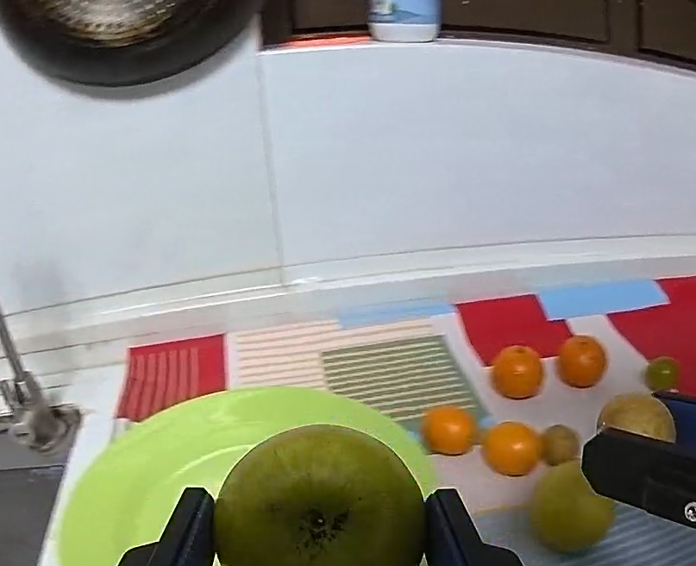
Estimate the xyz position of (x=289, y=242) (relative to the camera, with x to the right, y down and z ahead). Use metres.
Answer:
(-0.050, -0.036, 0.458)

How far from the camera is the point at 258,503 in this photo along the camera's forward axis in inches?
4.00

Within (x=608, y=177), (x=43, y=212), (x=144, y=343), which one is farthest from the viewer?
(x=608, y=177)

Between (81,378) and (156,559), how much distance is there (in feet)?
1.325

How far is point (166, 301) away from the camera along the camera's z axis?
17.87 inches

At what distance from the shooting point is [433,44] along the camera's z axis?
0.409 metres

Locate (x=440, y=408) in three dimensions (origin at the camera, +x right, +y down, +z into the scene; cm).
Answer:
(6.0, 8.0, 33.2)

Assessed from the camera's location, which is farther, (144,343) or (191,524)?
(144,343)

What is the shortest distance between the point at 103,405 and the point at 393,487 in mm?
357

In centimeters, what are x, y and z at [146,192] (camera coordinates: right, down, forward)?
(-16.5, -7.9, 41.4)

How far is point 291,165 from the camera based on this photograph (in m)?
0.429

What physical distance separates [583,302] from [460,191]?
0.544ft

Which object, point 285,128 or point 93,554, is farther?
point 285,128

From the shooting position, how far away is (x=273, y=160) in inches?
16.71

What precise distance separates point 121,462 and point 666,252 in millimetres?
570

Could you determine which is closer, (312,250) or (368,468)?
(368,468)

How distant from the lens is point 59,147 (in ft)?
1.248

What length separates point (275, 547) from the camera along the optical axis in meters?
0.097

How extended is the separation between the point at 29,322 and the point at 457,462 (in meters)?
0.392

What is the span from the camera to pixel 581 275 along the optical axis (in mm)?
505

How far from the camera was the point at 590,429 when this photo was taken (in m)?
0.341

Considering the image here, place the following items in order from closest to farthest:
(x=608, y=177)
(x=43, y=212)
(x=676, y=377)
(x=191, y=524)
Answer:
(x=191, y=524), (x=676, y=377), (x=43, y=212), (x=608, y=177)

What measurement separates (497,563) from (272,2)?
469 millimetres
